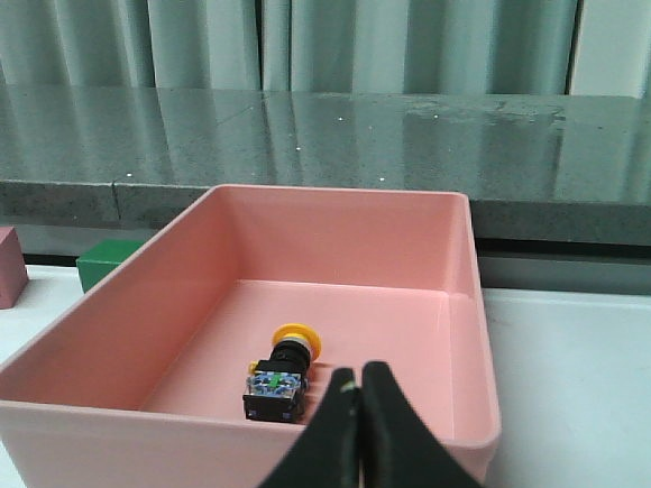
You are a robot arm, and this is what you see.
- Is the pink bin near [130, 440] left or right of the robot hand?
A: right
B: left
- B
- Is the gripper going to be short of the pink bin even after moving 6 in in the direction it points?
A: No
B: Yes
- A
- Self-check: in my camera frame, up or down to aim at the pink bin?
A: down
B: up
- A
